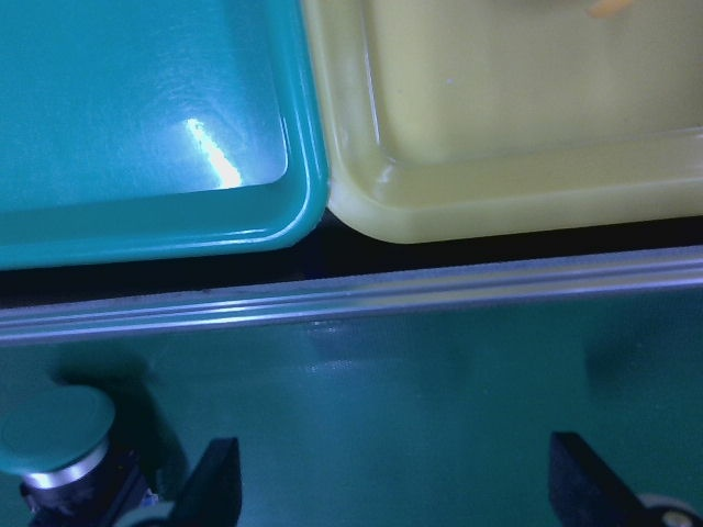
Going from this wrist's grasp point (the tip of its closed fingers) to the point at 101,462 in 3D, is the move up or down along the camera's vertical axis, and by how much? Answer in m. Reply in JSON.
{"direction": "down", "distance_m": 0.021}

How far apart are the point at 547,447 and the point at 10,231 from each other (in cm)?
23.9

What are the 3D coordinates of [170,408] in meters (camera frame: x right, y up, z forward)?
(-0.068, -0.054, 0.190)

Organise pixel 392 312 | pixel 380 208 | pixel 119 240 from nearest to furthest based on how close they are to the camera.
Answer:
pixel 392 312 → pixel 380 208 → pixel 119 240

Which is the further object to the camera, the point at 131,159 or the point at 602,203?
the point at 131,159

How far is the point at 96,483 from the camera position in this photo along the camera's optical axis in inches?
7.99

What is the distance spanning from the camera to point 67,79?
0.693 ft

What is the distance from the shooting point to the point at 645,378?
160mm

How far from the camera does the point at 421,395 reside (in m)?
0.17

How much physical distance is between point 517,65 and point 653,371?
11.6 centimetres

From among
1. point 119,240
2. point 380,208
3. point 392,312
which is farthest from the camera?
point 119,240

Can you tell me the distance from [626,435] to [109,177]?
22.6 centimetres

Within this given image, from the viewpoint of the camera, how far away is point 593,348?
0.16 m

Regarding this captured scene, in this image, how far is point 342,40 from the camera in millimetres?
179

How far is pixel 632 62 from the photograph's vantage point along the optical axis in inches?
7.25

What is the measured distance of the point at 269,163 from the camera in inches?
8.30

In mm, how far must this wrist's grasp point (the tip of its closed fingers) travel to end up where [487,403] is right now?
36

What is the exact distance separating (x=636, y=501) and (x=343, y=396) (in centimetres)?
9.4

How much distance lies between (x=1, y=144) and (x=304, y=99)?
150mm

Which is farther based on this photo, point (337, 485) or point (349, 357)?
point (337, 485)

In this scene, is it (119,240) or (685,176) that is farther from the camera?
(119,240)

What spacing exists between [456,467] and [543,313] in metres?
0.07

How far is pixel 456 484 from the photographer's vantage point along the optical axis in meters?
0.19

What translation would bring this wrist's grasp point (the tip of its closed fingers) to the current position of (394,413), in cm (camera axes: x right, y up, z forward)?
(0.2, 0.6, 1.7)

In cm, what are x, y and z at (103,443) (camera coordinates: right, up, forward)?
(-9.8, -7.0, 19.9)

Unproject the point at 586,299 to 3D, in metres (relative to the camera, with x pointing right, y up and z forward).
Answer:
(0.069, -0.011, 0.152)

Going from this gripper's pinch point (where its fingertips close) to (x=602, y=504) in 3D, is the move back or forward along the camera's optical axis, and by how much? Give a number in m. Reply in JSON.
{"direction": "back", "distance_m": 0.046}
